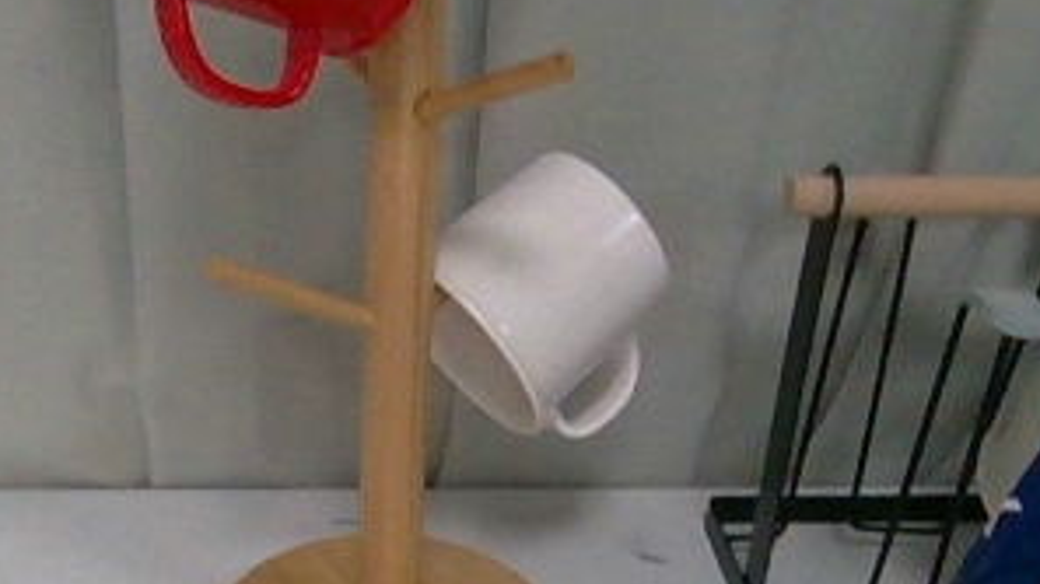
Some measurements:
* **the cup @ [548, 271] width, estimated:** 8 centimeters
* **estimated depth of the cup @ [548, 271]:** 44 centimeters
